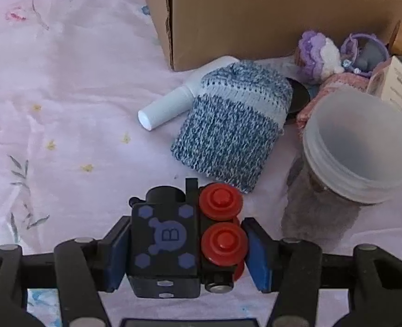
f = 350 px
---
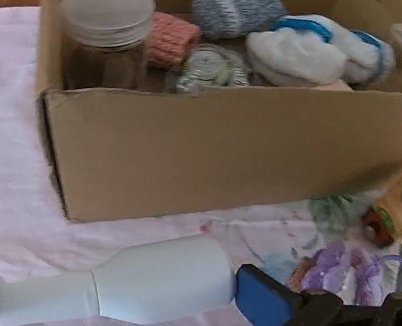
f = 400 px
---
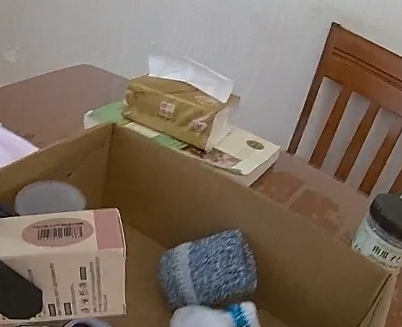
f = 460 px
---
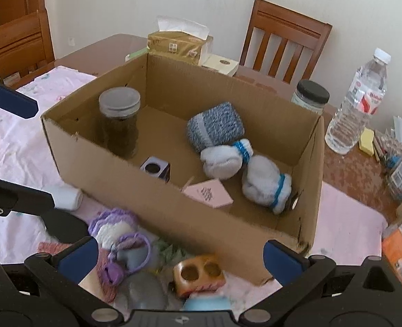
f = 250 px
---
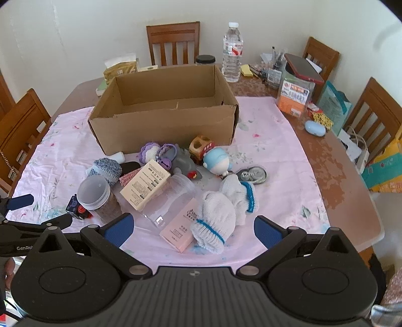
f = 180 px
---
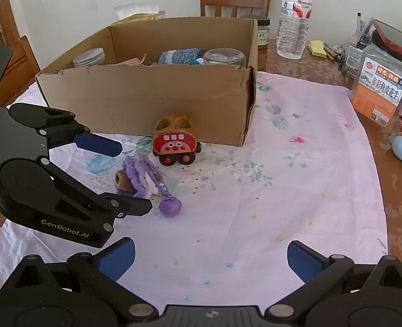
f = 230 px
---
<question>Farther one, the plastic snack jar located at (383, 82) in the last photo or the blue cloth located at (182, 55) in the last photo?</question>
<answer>the blue cloth</answer>
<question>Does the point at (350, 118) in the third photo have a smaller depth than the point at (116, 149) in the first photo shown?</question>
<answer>no</answer>
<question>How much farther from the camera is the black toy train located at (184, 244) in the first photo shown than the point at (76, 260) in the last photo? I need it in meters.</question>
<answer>0.049 m</answer>
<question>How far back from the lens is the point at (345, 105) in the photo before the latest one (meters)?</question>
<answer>0.516 m</answer>
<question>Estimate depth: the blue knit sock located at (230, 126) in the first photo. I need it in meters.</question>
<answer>0.199 m</answer>
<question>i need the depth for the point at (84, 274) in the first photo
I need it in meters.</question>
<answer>0.082 m</answer>
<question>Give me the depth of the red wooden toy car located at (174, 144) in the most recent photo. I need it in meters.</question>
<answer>0.244 m</answer>
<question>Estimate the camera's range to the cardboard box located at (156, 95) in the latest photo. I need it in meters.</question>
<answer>0.247 m</answer>
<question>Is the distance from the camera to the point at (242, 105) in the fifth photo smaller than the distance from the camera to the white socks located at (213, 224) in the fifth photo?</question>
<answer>no</answer>
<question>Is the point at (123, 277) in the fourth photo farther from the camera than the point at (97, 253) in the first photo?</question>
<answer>yes</answer>
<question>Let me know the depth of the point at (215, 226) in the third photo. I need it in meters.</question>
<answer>0.409 m</answer>
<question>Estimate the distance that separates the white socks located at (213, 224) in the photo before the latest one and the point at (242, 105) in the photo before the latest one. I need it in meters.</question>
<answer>0.390 m</answer>
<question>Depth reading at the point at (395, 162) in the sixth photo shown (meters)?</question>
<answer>0.255 m</answer>
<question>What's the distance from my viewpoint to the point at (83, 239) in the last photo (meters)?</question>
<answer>0.133 m</answer>
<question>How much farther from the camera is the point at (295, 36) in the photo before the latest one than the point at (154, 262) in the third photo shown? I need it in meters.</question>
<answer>0.630 m</answer>
